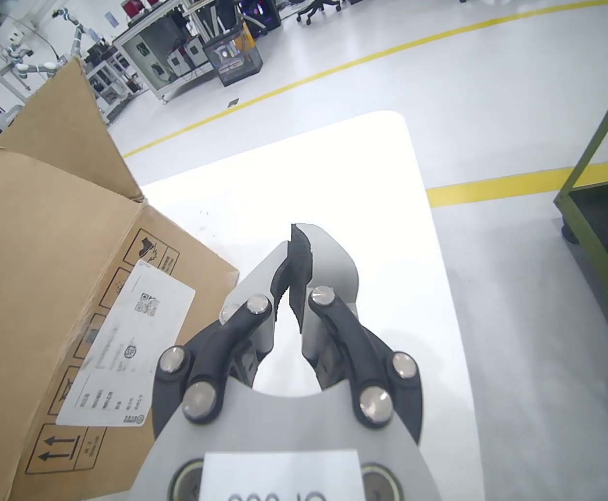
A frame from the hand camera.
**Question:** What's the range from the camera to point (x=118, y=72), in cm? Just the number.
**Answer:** 383.4

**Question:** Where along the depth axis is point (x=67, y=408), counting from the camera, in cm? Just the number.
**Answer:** 15.0

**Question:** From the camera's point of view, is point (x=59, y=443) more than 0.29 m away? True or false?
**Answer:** False.

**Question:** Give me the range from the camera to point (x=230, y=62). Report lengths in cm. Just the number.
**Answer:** 225.4

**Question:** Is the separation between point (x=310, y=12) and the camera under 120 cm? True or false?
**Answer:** False.

